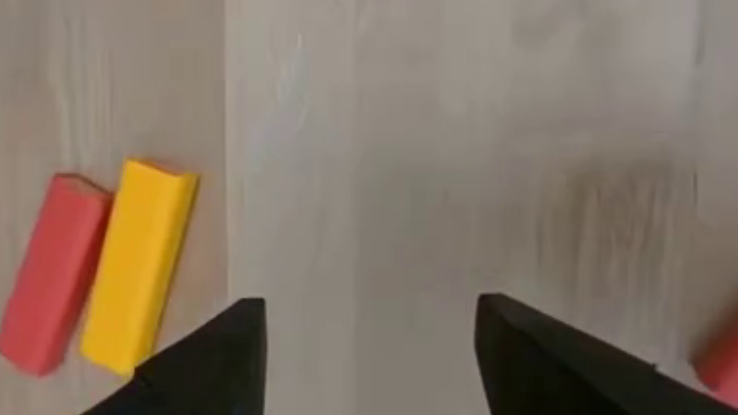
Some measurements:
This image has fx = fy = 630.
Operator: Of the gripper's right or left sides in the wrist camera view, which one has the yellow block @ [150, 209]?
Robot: left
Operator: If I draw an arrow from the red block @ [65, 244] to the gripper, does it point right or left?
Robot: right
